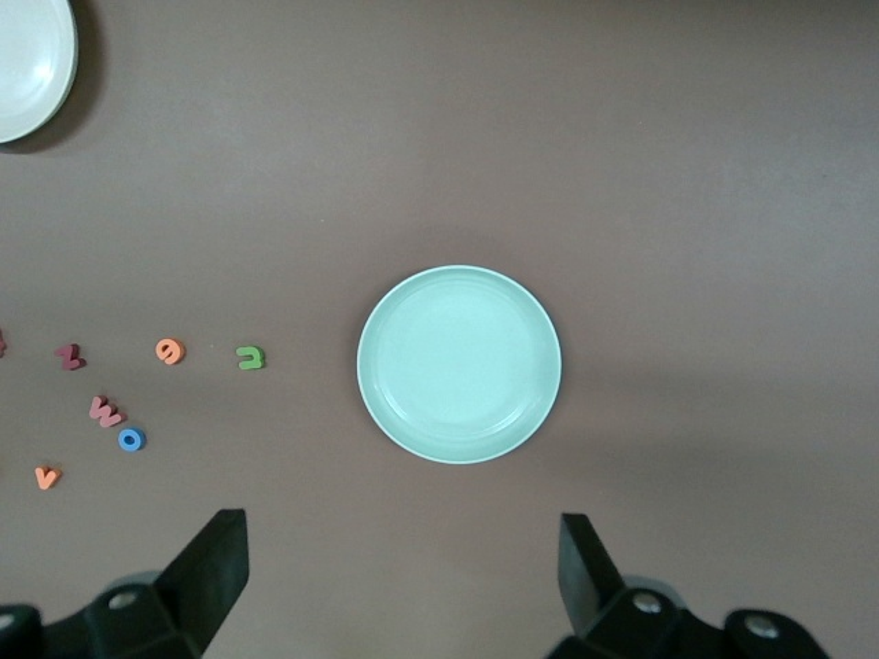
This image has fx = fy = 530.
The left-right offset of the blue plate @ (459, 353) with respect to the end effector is 3.1 cm right.
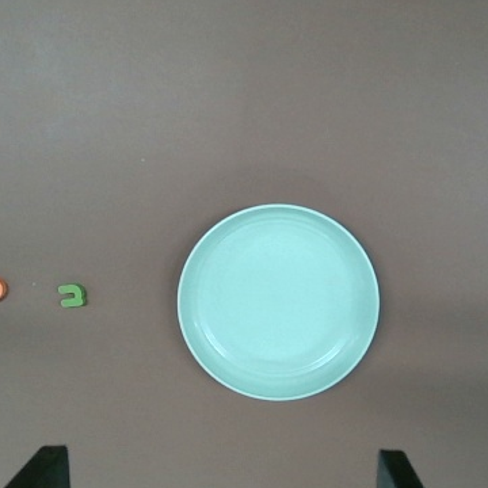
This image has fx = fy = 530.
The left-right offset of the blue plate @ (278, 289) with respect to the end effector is 3.1 cm right.
